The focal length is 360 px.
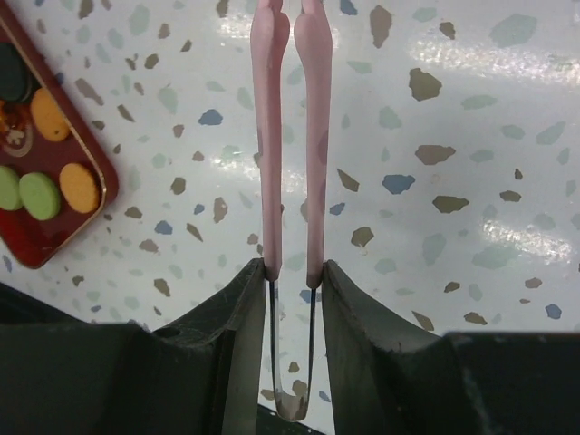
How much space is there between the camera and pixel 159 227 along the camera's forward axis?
0.296m

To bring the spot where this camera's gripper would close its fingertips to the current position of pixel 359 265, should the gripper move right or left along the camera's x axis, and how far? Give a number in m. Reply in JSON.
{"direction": "right", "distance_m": 0.043}

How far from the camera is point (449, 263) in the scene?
21.8 cm

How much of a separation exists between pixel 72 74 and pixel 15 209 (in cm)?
15.8

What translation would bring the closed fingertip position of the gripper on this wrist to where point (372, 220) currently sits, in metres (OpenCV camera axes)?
(0.049, -0.019, 0.079)

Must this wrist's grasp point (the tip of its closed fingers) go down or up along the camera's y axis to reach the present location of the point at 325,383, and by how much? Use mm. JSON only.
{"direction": "down", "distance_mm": 109}

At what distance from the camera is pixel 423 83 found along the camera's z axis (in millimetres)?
195

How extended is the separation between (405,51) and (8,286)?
0.478 m

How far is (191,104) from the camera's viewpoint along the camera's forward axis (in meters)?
0.252

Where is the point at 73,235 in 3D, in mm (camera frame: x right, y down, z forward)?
(-193, 10, 306)

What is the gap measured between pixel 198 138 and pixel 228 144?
0.026 m

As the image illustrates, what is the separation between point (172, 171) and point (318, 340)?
0.561 ft

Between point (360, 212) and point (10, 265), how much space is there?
1.311 ft

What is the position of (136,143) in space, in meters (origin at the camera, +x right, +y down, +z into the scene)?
(-0.127, -0.063, 0.280)

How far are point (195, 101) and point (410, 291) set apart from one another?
0.196 m

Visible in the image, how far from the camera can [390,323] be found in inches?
3.17

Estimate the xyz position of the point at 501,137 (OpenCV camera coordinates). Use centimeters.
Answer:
(10.9, -4.6, 18.9)

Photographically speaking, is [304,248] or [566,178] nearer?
[566,178]

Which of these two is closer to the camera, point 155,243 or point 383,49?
point 383,49

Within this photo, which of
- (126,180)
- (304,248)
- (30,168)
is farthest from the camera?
(30,168)

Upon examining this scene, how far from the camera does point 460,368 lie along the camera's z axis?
0.031 m

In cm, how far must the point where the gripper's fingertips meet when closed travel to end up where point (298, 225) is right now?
10.0

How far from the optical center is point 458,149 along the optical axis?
199mm

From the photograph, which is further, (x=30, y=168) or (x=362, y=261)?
(x=30, y=168)

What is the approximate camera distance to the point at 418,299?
0.233 m

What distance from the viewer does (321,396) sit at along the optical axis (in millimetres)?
286

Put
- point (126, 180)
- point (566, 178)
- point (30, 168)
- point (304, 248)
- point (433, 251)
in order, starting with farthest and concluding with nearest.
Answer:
point (30, 168)
point (126, 180)
point (304, 248)
point (433, 251)
point (566, 178)
